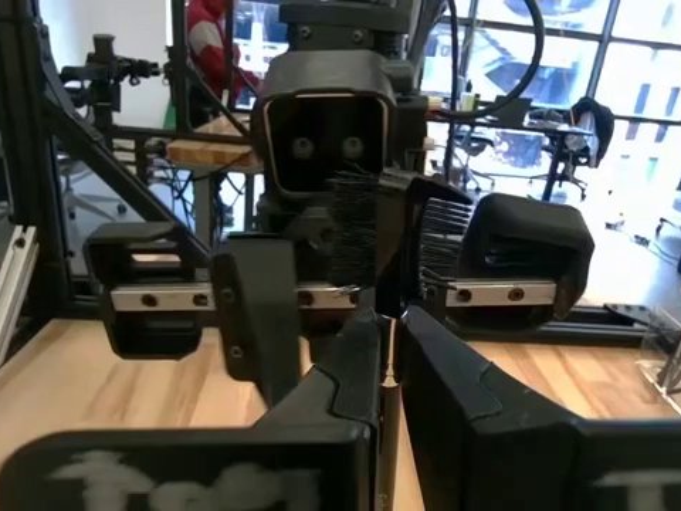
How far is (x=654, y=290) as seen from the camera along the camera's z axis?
2.730m

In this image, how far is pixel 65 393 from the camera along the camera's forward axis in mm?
406

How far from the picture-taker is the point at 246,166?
1478mm

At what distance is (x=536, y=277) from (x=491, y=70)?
14.910 ft

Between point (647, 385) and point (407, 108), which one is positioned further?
point (647, 385)

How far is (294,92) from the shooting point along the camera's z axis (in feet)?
0.524

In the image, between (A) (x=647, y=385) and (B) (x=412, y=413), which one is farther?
(A) (x=647, y=385)

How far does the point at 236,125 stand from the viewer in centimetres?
163.5

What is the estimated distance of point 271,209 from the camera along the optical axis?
187 millimetres

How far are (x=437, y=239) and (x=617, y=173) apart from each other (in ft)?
16.441

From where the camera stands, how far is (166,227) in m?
0.175

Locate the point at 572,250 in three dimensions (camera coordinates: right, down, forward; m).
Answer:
(0.084, -0.002, 0.164)

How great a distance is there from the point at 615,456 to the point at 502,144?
15.257 feet

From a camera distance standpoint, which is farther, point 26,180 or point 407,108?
point 26,180

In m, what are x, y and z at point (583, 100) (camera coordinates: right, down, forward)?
(2.275, -1.451, 4.201)

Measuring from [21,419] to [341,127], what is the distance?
37.4 centimetres

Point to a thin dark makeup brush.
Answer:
[388,372]

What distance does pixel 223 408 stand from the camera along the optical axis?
0.406m
